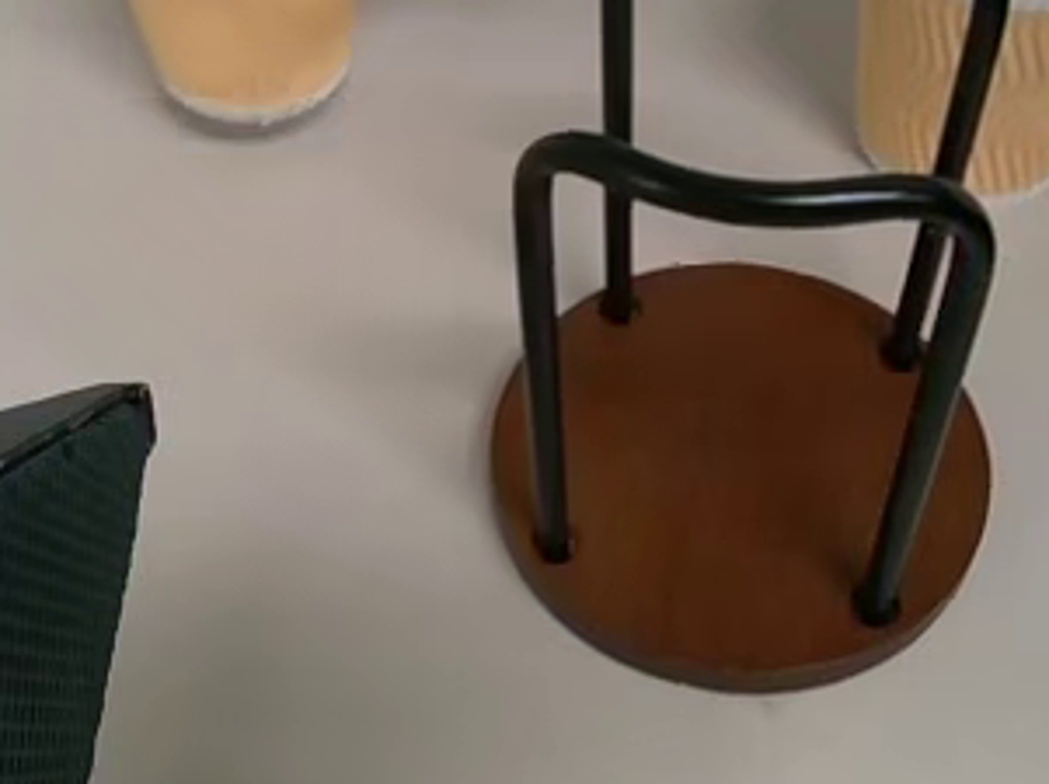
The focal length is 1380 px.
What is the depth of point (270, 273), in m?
0.345
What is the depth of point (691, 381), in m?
0.304
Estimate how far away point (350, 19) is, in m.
0.369
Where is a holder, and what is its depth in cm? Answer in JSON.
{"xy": [771, 510], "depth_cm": 28.1}
